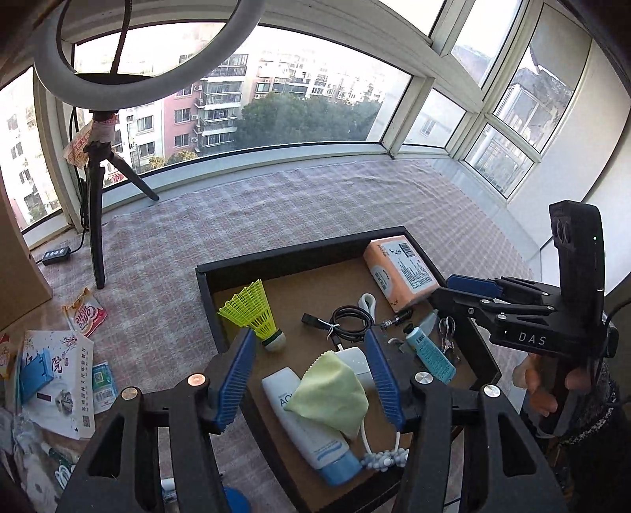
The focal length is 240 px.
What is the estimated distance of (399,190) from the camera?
0.606 meters

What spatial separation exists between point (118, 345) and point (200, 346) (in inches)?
4.25

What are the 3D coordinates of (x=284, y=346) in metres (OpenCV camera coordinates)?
(-0.033, 0.093, 0.275)

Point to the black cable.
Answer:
[351,322]

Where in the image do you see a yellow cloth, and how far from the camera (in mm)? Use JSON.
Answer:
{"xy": [331, 390], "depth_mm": 200}

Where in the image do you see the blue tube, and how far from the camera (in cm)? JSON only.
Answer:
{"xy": [431, 355], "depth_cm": 29.3}

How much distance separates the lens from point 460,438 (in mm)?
244

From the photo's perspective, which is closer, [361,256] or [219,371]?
[219,371]

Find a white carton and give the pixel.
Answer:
(59, 379)

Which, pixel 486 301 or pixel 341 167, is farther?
pixel 341 167

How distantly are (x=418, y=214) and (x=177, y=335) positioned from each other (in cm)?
56.8

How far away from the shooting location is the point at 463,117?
939mm

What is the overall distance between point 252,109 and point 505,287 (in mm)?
504

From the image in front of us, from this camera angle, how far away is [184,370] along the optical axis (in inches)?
8.81

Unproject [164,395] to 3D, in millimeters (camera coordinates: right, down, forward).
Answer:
(-54, 47, 68)

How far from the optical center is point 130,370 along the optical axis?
19.9 cm

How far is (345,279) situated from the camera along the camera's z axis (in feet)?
1.184

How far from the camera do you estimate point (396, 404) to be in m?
0.070

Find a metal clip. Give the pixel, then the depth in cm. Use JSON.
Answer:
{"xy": [447, 331], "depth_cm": 32.9}

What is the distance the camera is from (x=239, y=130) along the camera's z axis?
0.424 m

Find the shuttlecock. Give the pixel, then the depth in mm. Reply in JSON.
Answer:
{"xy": [256, 311], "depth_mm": 247}

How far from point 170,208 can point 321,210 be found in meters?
0.276

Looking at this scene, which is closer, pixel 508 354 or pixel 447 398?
pixel 447 398
